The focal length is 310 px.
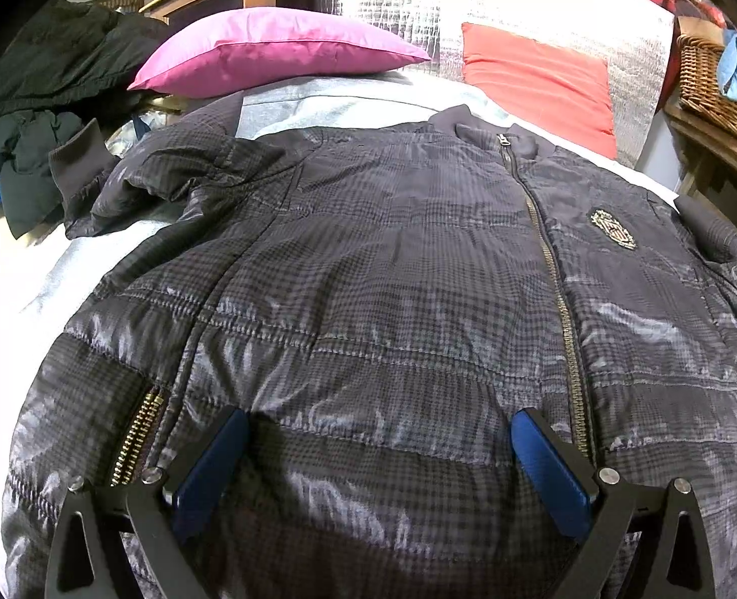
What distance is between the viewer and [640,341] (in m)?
0.110

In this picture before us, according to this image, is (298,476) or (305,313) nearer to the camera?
(298,476)

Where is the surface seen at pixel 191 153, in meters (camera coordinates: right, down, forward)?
(-0.121, -0.102, 0.172)

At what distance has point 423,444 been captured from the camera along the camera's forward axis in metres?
0.087

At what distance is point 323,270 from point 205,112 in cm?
21.2

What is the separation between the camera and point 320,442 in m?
0.090

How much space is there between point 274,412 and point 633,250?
26.0 cm

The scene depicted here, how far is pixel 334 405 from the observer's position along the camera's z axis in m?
0.094

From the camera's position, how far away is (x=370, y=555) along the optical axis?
0.064 metres

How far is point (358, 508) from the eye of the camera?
0.073m

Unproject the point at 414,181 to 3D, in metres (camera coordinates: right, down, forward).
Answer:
(0.034, -0.089, 0.219)

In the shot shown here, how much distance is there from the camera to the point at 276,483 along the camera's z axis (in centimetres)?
8.1

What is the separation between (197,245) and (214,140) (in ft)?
0.315

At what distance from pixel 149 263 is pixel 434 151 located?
0.252m

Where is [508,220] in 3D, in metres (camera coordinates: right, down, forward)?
(0.089, -0.052, 0.182)

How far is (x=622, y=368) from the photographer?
0.326 feet

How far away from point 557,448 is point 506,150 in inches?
12.02

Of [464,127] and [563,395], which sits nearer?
[563,395]

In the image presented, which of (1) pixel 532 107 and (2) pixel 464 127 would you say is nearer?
(2) pixel 464 127

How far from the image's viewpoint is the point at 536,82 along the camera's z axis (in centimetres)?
49.6

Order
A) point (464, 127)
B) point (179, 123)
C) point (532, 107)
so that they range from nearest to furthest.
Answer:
point (179, 123)
point (464, 127)
point (532, 107)

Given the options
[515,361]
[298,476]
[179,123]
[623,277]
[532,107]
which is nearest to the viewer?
[298,476]

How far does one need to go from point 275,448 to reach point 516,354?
92mm
